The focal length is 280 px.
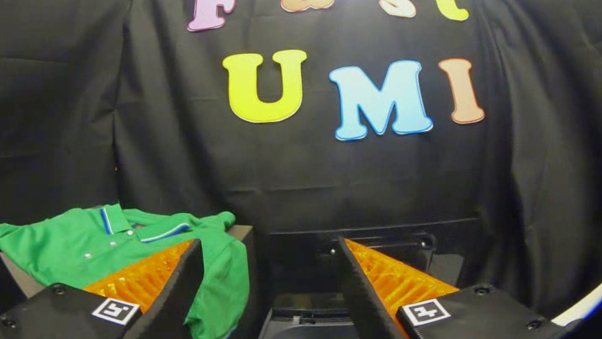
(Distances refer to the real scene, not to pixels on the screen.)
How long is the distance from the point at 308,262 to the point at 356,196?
573 mm

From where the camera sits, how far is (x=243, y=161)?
3.309ft

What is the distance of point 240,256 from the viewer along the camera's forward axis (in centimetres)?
35.9

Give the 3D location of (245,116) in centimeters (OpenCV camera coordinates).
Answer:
(-20.7, -22.8, 100.6)

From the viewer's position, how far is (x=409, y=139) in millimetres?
948

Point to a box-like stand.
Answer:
[21,279]

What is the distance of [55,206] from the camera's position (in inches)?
26.13

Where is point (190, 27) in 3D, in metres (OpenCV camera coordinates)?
(-0.476, -0.699, 0.973)

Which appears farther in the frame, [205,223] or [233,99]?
[233,99]

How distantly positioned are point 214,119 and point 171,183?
337 mm

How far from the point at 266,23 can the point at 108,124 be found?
821 millimetres

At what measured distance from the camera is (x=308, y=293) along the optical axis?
447 millimetres

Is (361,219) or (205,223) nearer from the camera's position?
(205,223)

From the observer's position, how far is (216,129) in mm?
997

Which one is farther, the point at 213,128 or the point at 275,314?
the point at 213,128

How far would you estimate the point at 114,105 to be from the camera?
0.921 metres

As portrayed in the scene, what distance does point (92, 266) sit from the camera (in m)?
0.247

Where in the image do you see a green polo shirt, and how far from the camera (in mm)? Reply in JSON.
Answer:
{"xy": [102, 245], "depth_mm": 308}

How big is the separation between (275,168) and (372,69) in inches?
22.18
